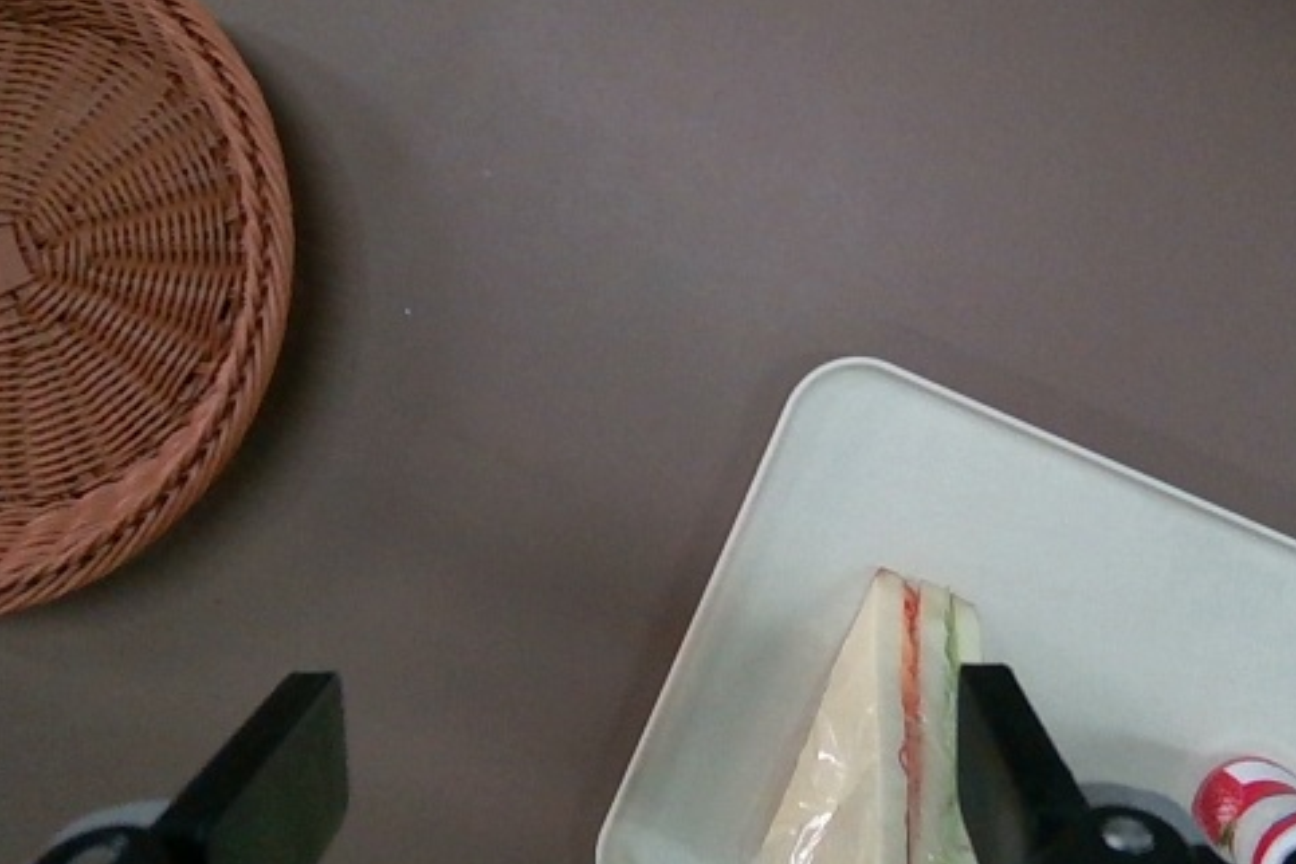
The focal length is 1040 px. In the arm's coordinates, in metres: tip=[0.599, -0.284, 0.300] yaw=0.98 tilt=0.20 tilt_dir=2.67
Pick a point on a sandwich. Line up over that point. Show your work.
Sandwich: pixel (889, 768)
Where the gripper would land: (708, 444)
Gap right in the image ≈ 0.075 m
Gap up in the image ≈ -0.134 m
Image right, in the arm's axes = (cos(yaw), sin(yaw)) = (cos(0.98), sin(0.98)) = (0.557, 0.830)
Image up, in the arm's axes = (-sin(yaw), cos(yaw)) = (-0.830, 0.557)
Move = gap right * image right + gap up * image up = 0.075 * (0.557, 0.830) + (-0.134) * (-0.830, 0.557) = (0.153, -0.012) m
Target = tip + move = (0.599, -0.284) + (0.153, -0.012) = (0.752, -0.296) m
Distance to move = sqrt(0.153^2 + (-0.012)^2) = 0.153 m
Lined up before moving (within 0.02 m)? 0.153 >= 0.02, so no
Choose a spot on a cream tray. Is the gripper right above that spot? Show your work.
Cream tray: pixel (1144, 580)
Where the gripper would land: (708, 444)
Gap right in the image ≈ 0.188 m
Gap up in the image ≈ -0.060 m
Image right, in the arm's axes = (cos(yaw), sin(yaw)) = (cos(0.98), sin(0.98)) = (0.557, 0.830)
Image up, in the arm's axes = (-sin(yaw), cos(yaw)) = (-0.830, 0.557)
Move = gap right * image right + gap up * image up = 0.188 * (0.557, 0.830) + (-0.060) * (-0.830, 0.557) = (0.155, 0.123) m
Target = tip + move = (0.599, -0.284) + (0.155, 0.123) = (0.754, -0.161) m
Distance to move = sqrt(0.155^2 + 0.123^2) = 0.198 m
Lined up (within 0.02 m)? 0.198 >= 0.02, so no
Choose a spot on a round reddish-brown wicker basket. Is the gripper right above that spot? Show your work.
Round reddish-brown wicker basket: pixel (17, 248)
Where the gripper would land: (708, 444)
Gap right in the image ≈ -0.304 m
Gap up in the image ≈ 0.089 m
Image right, in the arm's axes = (cos(yaw), sin(yaw)) = (cos(0.98), sin(0.98)) = (0.557, 0.830)
Image up, in the arm's axes = (-sin(yaw), cos(yaw)) = (-0.830, 0.557)
Move = gap right * image right + gap up * image up = -0.304 * (0.557, 0.830) + 0.089 * (-0.830, 0.557) = (-0.243, -0.203) m
Target = tip + move = (0.599, -0.284) + (-0.243, -0.203) = (0.356, -0.487) m
Distance to move = sqrt((-0.243)^2 + (-0.203)^2) = 0.317 m
Lined up (within 0.02 m)? 0.317 >= 0.02, so no
